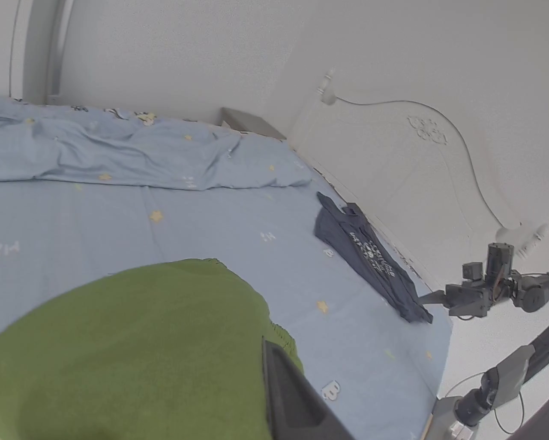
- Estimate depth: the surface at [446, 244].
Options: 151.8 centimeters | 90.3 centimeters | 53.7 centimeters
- 90.3 centimeters
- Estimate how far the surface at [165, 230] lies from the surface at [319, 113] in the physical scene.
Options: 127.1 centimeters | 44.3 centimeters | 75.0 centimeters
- 127.1 centimeters
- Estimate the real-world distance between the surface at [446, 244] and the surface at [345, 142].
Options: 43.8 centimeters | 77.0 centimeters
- 77.0 centimeters
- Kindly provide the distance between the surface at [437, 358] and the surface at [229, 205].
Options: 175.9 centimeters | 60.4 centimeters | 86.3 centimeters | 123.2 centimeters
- 86.3 centimeters
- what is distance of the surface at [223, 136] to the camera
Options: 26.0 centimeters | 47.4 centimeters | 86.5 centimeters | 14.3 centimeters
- 86.5 centimeters
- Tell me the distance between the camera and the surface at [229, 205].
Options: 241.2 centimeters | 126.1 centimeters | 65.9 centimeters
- 65.9 centimeters
